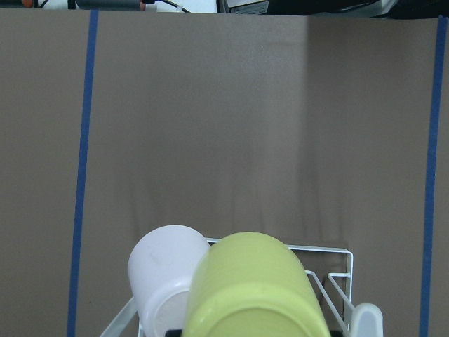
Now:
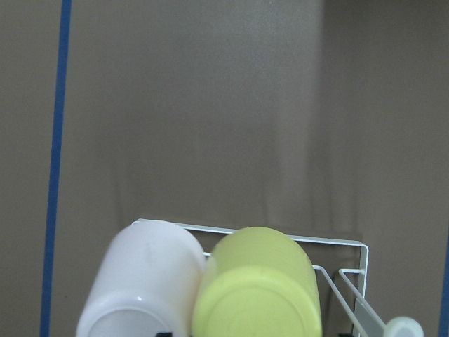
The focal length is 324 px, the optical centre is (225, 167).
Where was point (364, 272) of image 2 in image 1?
[350, 275]
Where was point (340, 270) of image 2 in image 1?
[329, 274]
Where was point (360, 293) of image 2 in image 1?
[347, 297]
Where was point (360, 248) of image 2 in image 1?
[346, 254]
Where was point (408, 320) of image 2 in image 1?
[370, 305]
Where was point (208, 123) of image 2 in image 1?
[211, 149]
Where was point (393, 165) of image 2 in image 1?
[371, 181]
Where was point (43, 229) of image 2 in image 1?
[70, 244]
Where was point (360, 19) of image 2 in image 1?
[339, 58]
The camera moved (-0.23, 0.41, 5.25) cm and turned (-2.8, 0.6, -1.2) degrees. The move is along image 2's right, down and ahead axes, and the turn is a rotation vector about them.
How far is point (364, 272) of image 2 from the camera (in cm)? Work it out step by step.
In image 1: (350, 275)
Lens distortion: small
With the camera's turn undone = (350, 275) rotated by (2.8, -0.6, 1.2) degrees = (342, 260)
Disparity in x = 342 - 364 = -22 px
Pixels from centre = 342 - 225 = 117 px
Depth = (focal length * move right - pixels from centre * move ahead) / disparity = (324 * (-0.23) - 117 * 5.25) / (-22) = (-74.52 - 614.25) / (-22) = -688.77 / (-22) = 31.3 cm
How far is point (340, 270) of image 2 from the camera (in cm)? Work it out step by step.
In image 1: (329, 274)
Lens distortion: small
With the camera's turn undone = (329, 274) rotated by (2.8, -0.6, 1.2) degrees = (322, 258)
Disparity in x = 322 - 340 = -18 px
Pixels from centre = 322 - 225 = 97 px
Depth = (focal length * move right - pixels from centre * move ahead) / disparity = (324 * (-0.23) - 97 * 5.25) / (-18) = (-74.52 - 509.25) / (-18) = -583.77 / (-18) = 32.4 cm
